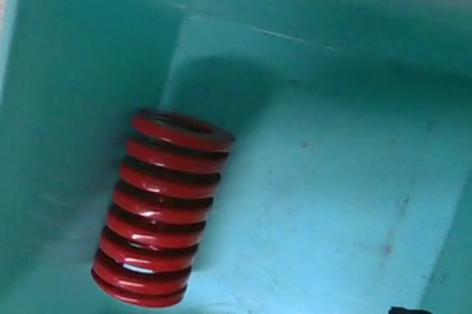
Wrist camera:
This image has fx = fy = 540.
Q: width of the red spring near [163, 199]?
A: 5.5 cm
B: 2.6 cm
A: B
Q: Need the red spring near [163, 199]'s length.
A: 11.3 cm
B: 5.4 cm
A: B
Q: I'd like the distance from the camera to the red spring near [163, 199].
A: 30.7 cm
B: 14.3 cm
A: B
